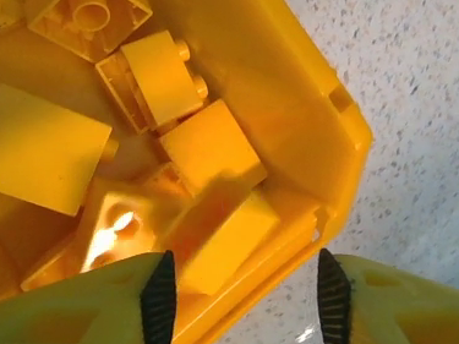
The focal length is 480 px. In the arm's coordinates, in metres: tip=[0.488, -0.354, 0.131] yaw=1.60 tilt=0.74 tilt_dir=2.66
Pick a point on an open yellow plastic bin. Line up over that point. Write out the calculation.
Open yellow plastic bin: at (253, 54)
Going straight down, the gripper lands at: (183, 246)
Error right in the picture ≈ 0.025 m
Error up in the picture ≈ 0.059 m
Picture right, in the arm's axes = (cos(yaw), sin(yaw)) = (cos(1.60), sin(1.60)) = (-0.029, 1.000)
Picture up, in the arm's axes = (-sin(yaw), cos(yaw)) = (-1.000, -0.029)
Move = error right * picture right + error up * picture up = 0.025 * (-0.029, 1.000) + 0.059 * (-1.000, -0.029) = (-0.060, 0.023) m
Target = tip + move = (0.488, -0.354) + (-0.060, 0.023) = (0.428, -0.331) m
Length of the move = sqrt((-0.060)^2 + 0.023^2) = 0.064 m
Already lined up (within 0.02 m)? 0.064 >= 0.02, so no
